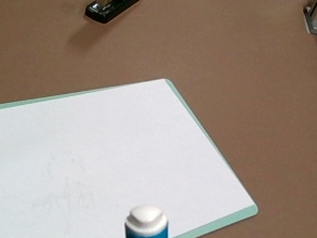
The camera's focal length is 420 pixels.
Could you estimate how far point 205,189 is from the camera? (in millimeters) about 451 millimeters
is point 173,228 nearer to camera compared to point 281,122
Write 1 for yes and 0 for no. 1
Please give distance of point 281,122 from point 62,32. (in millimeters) about 328 millimeters
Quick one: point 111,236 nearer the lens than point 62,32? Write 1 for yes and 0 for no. 1
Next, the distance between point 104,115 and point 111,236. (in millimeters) about 156 millimeters
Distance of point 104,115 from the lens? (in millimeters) about 495 millimeters
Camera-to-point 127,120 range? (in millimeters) about 498 millimeters
